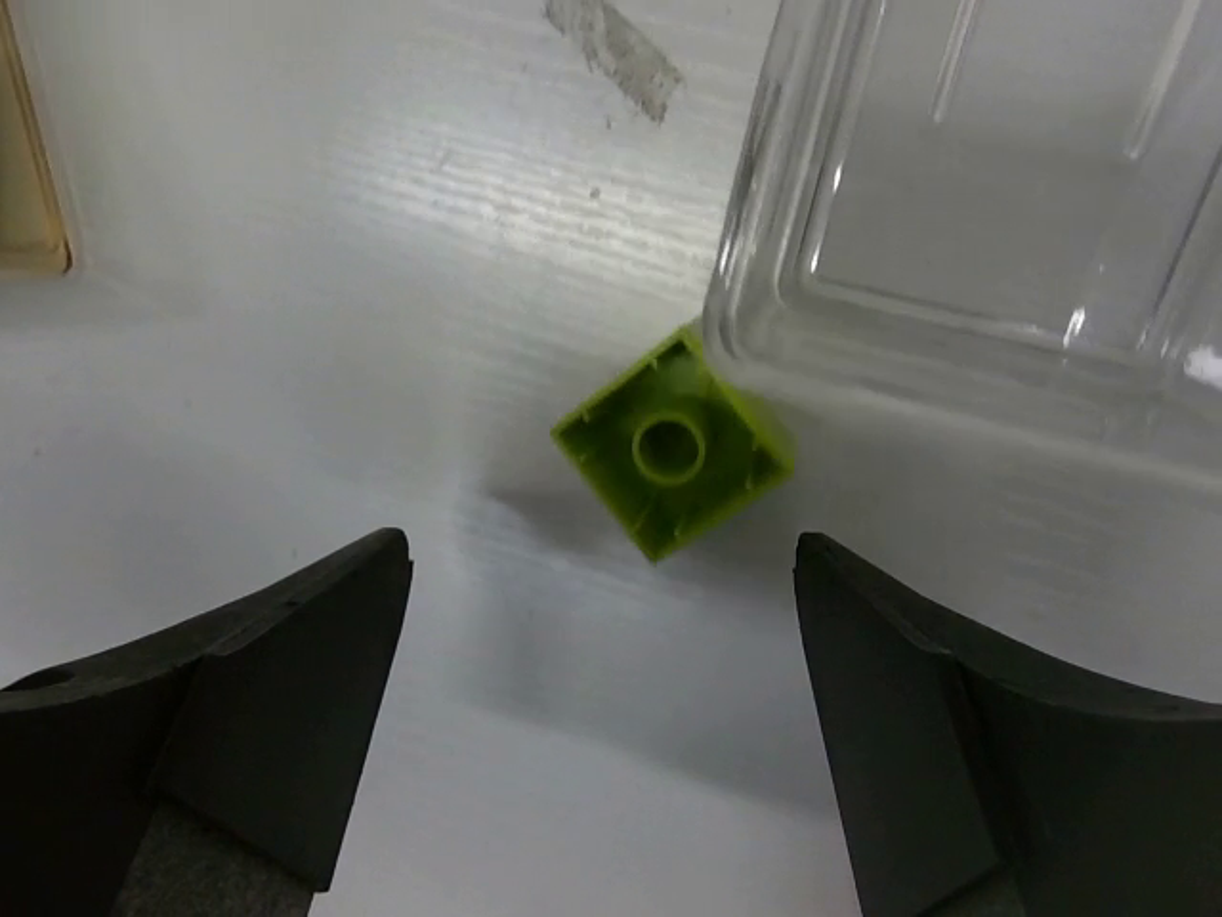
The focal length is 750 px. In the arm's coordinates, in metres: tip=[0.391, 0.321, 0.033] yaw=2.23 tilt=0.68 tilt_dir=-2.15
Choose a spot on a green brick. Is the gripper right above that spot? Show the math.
Green brick: pixel (676, 449)
Where the gripper would land: (619, 525)
Error right in the image ≈ 0.017 m
Error up in the image ≈ 0.021 m
Image right, in the arm's axes = (cos(yaw), sin(yaw)) = (cos(2.23), sin(2.23)) = (-0.612, 0.790)
Image up, in the arm's axes = (-sin(yaw), cos(yaw)) = (-0.790, -0.612)
Move = error right · image right + error up · image up = 0.017 · (-0.612, 0.790) + 0.021 · (-0.790, -0.612) = (-0.027, 0.001) m
New position = tip + move = (0.391, 0.321) + (-0.027, 0.001) = (0.364, 0.322) m
Length of the move = √((-0.027)² + 0.001²) = 0.027 m
Lined up (within 0.02 m)? 0.027 ≥ 0.02, so no
